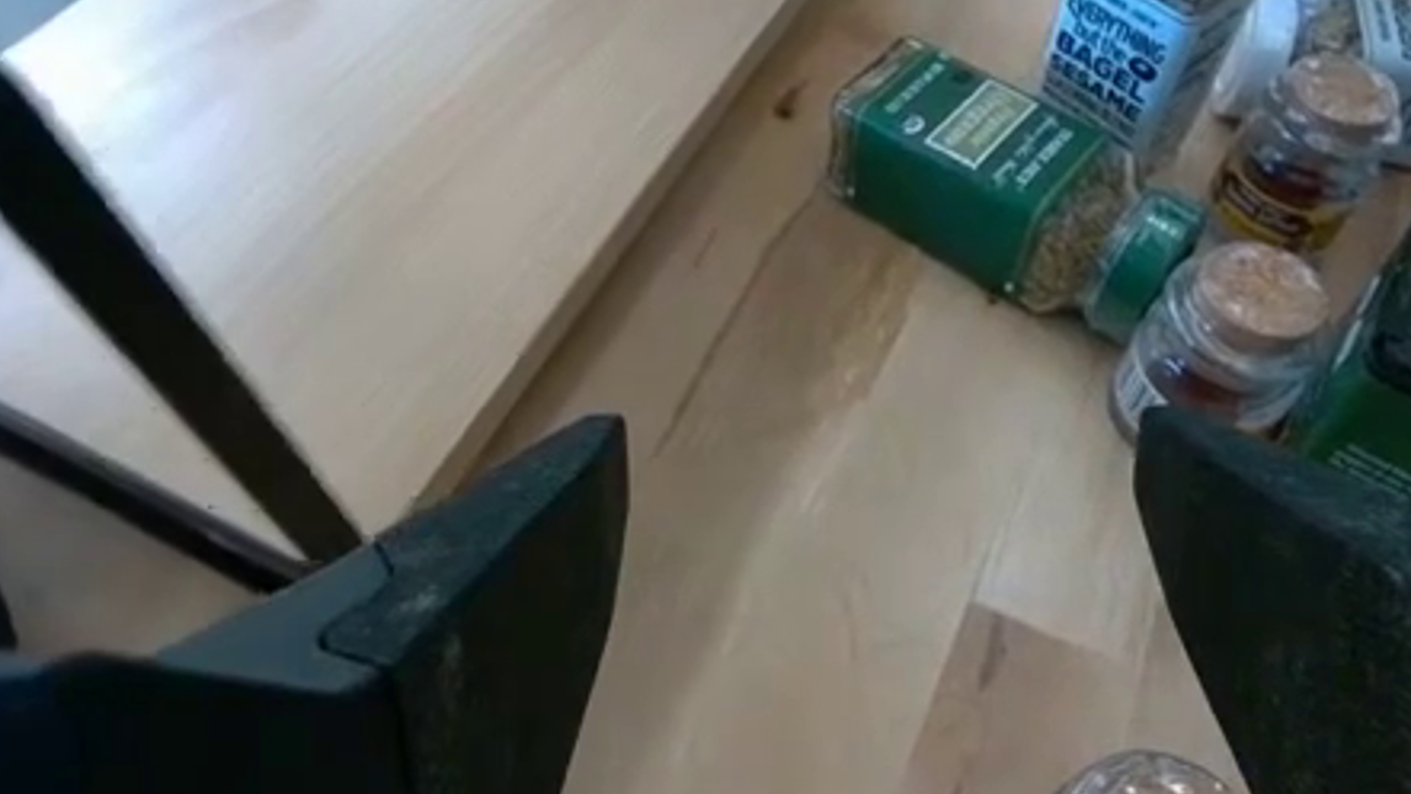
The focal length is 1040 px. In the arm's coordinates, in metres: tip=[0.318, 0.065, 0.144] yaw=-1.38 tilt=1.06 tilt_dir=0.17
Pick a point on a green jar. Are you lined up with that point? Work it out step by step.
Green jar: at (1006, 174)
Where the gripper would land if lowered vertically: (815, 762)
Offset right in the image ≈ 0.056 m
Offset up in the image ≈ 0.152 m
Image right, in the arm's axes = (cos(yaw), sin(yaw)) = (cos(-1.38), sin(-1.38)) = (0.190, -0.982)
Image up, in the arm's axes = (-sin(yaw), cos(yaw)) = (0.982, 0.190)
Move = offset right · image right + offset up · image up = 0.056 · (0.190, -0.982) + 0.152 · (0.982, 0.190) = (0.160, -0.026) m
New position = tip + move = (0.318, 0.065) + (0.160, -0.026) = (0.478, 0.039) m
Distance to move = √(0.160² + (-0.026)²) = 0.162 m
Lined up (within 0.02 m)? 0.162 ≥ 0.02, so no
